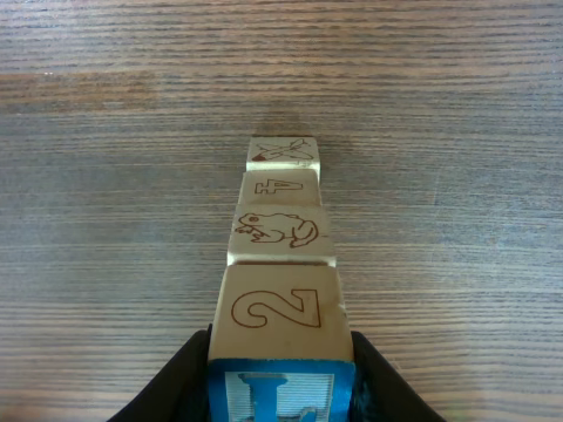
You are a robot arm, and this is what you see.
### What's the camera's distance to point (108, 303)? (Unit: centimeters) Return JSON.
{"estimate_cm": 23.8}

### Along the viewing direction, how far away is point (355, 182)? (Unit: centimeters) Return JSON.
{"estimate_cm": 19.2}

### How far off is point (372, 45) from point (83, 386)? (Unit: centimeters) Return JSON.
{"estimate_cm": 30.1}

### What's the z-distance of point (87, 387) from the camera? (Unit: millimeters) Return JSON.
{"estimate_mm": 284}

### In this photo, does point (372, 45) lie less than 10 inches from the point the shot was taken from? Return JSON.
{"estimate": true}

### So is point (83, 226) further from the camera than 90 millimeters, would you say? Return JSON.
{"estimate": true}

